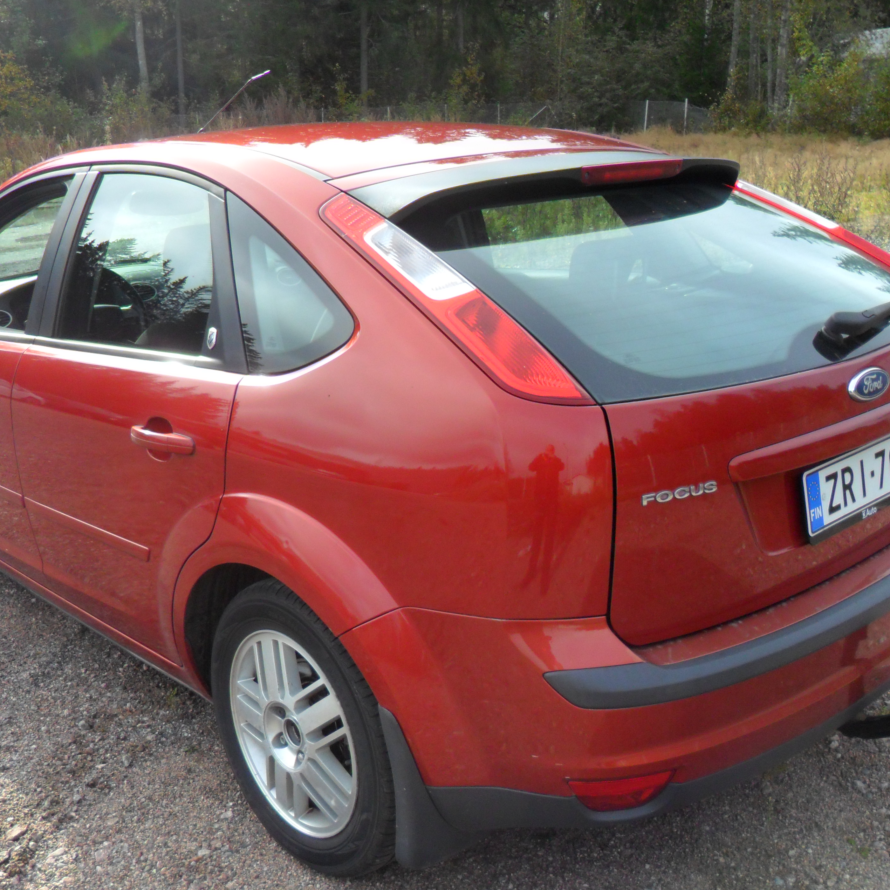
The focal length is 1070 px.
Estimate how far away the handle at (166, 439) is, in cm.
217.2
